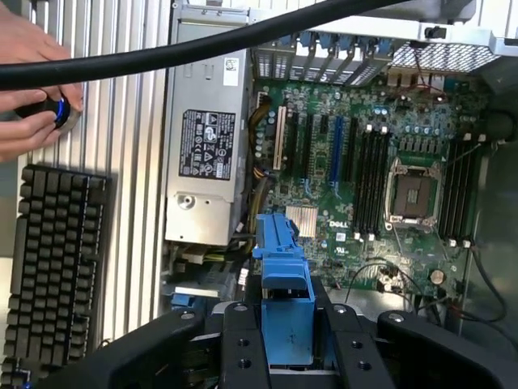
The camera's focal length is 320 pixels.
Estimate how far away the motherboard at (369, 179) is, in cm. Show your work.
Actual size ≈ 29.7 cm
Opposite edges: (368, 288), (371, 83)
Size in pixels = √((371 − 368)² + (288 − 83)²) = 205 px
Distance from the camera = focal length × actual size / size in pixels = 320 × 29.7 / 205 = 46.4 cm
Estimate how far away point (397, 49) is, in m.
0.33
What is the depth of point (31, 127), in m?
0.41
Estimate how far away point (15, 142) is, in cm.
41.0
